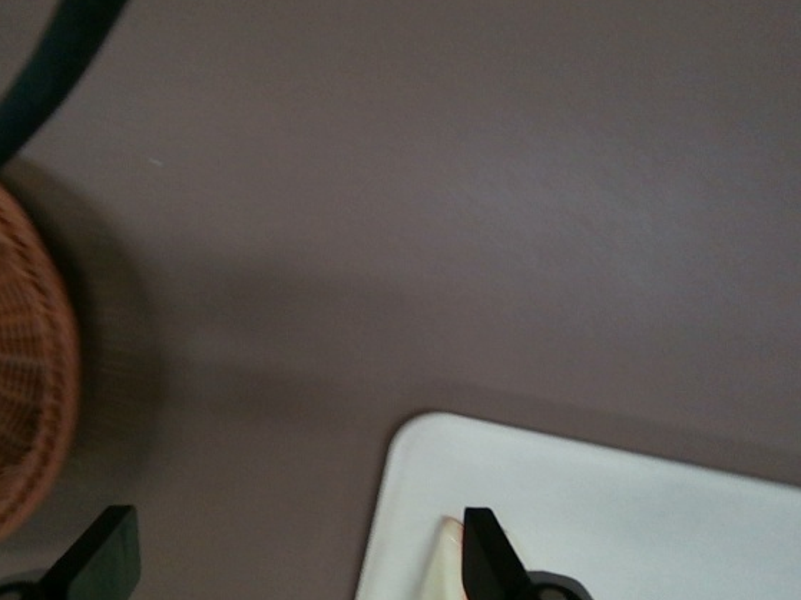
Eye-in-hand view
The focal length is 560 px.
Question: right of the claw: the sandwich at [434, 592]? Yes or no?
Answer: yes

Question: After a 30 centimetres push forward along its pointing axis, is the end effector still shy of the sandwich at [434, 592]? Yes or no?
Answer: no

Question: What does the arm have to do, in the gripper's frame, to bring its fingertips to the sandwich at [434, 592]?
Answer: 7.5 centimetres to the right, 16.3 centimetres down and 19.9 centimetres forward

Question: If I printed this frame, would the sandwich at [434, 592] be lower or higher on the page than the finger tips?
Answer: lower

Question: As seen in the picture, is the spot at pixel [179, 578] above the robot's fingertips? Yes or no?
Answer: no

